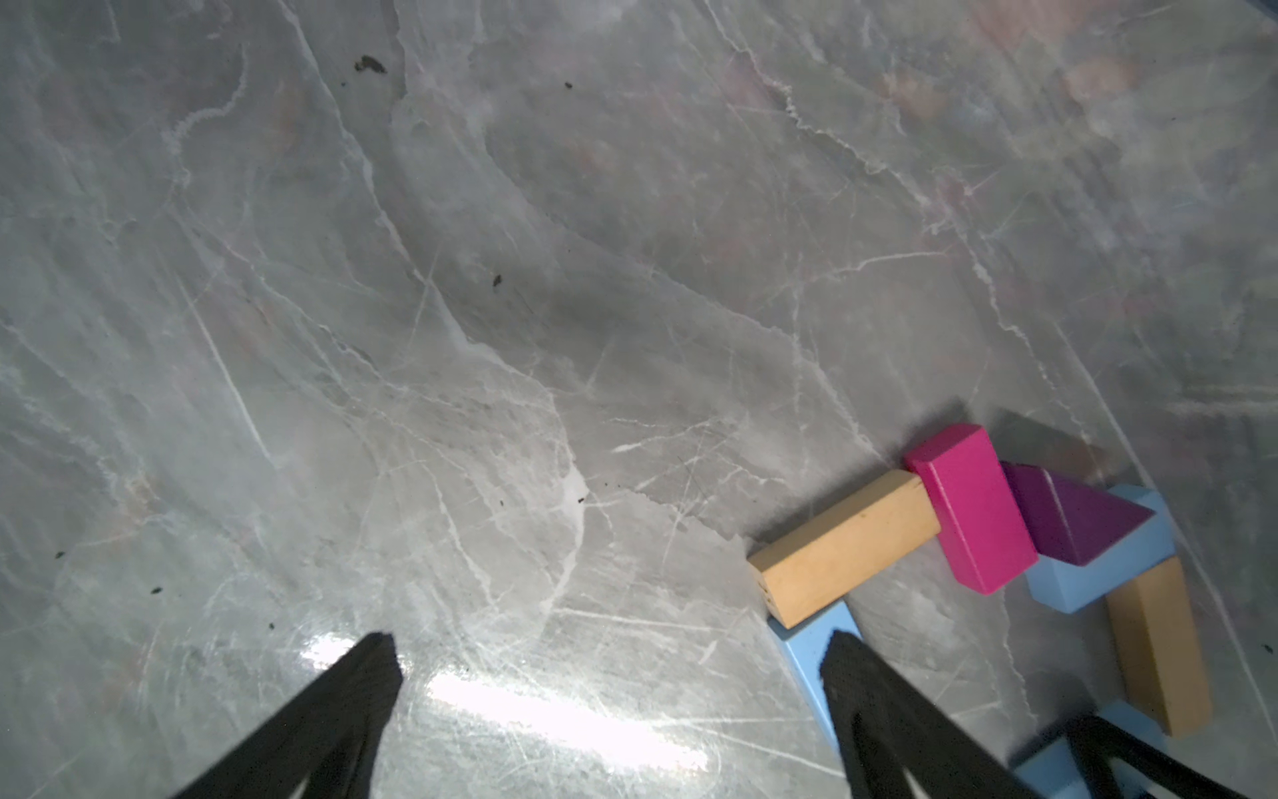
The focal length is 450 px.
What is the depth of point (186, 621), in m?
0.154
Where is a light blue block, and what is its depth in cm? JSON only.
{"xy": [1067, 586], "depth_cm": 19.0}
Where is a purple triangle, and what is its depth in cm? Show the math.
Location: (1080, 520)
Edge pixels: (1052, 557), (1080, 483)
Span in pixels = √((1080 - 1052)² + (557 - 483)²) = 79 px
Physical span ≈ 3.1 cm
Distance from the camera = focal length × physical span / span in pixels = 450 × 3.1 / 79 = 17.7 cm
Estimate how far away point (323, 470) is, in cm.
16.0
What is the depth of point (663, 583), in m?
0.179
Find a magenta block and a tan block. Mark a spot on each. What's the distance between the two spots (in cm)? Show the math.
Magenta block: at (987, 544), depth ≈ 18.4 cm
Tan block: at (841, 547), depth ≈ 17.5 cm
Offset in the image plane ≈ 6.5 cm
Depth offset = 18.4 - 17.5 = 0.9 cm
Total distance = √(offset in the image plane² + depth offset²) = √(6.5² + 0.9²) = 6.6 cm
